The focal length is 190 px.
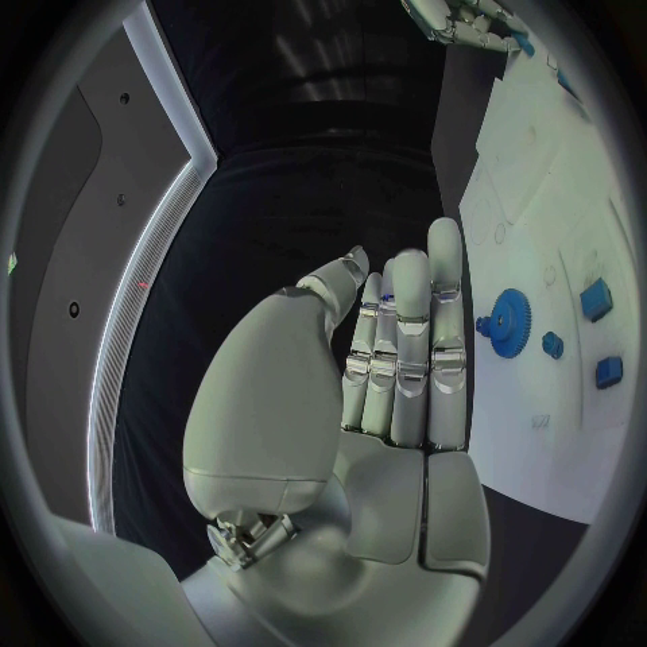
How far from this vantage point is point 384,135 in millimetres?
905

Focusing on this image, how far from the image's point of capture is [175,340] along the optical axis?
787 mm

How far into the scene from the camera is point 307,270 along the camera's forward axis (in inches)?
28.59

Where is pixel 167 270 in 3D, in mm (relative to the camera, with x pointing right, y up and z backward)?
(-1099, 298, -968)

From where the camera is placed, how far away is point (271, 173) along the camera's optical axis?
989 millimetres

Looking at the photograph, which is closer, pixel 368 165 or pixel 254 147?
pixel 368 165

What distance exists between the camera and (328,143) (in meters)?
0.972

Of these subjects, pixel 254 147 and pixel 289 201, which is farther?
pixel 254 147

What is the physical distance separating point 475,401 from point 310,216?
0.840 m

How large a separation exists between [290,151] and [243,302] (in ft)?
2.979

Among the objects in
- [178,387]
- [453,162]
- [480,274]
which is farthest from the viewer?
[178,387]

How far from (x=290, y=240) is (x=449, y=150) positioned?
672 mm

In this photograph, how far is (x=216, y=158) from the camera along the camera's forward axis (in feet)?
3.970

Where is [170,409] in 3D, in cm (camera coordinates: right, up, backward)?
(-79.8, -34.9, -69.7)

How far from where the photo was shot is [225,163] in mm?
1202

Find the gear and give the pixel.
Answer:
(510, 320)

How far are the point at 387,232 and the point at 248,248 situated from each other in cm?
65.5

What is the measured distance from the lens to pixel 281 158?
1.020m
